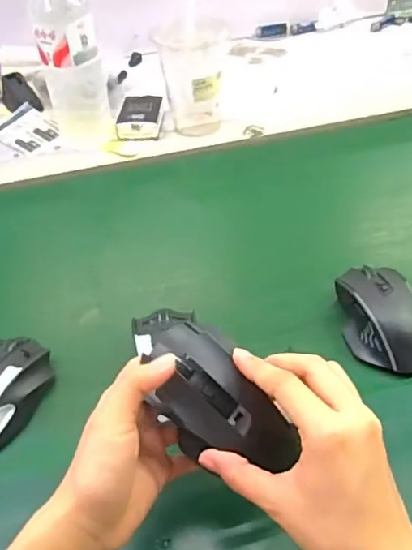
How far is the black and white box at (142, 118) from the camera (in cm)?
76.2
